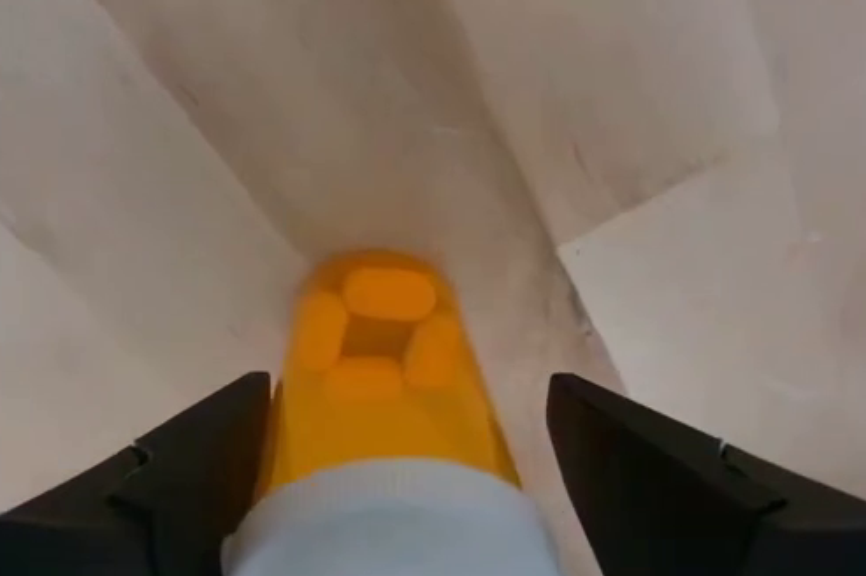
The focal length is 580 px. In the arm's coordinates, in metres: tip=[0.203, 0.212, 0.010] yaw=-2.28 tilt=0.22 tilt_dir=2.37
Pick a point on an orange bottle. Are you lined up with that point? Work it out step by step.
Orange bottle: pixel (376, 390)
Where the gripper would land: (410, 314)
Error right in the picture ≈ -0.008 m
Error up in the picture ≈ 0.012 m, ignoring height (the point only appears below the landing spot because of the viewpoint)
Picture right, in the arm's axes = (cos(yaw), sin(yaw)) = (cos(-2.28), sin(-2.28)) = (-0.651, -0.759)
Picture up, in the arm's axes = (-sin(yaw), cos(yaw)) = (0.759, -0.651)
Move = error right × picture right + error up × picture up = -0.008 × (-0.651, -0.759) + 0.012 × (0.759, -0.651) = (0.014, -0.002) m
Target = tip + move = (0.203, 0.212) + (0.014, -0.002) = (0.217, 0.210) m
Distance to move = √(0.014² + (-0.002)²) = 0.014 m
Lined up (within 0.02 m)? 0.014 < 0.02, so yes
